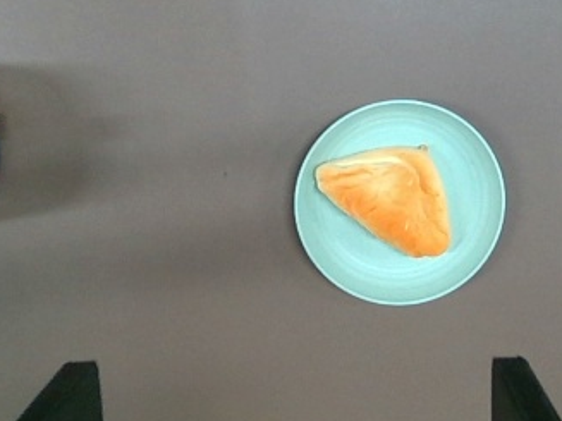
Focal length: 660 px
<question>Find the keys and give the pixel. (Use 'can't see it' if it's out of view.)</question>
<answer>can't see it</answer>
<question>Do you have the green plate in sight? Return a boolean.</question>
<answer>true</answer>
